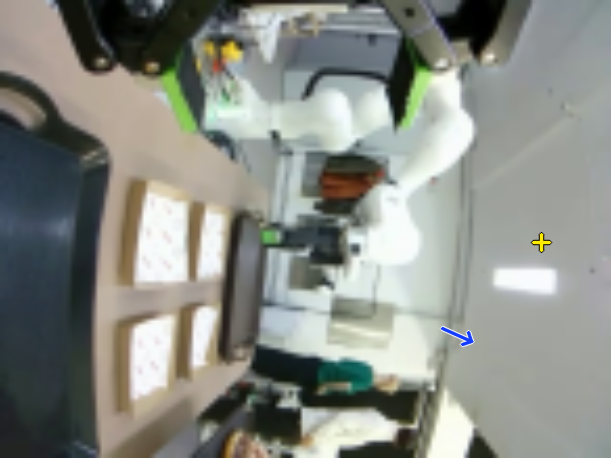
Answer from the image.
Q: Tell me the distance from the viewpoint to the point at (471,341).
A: 3.18 metres
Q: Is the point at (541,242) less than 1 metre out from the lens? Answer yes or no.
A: no
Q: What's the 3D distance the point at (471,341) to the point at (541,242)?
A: 1.48 metres
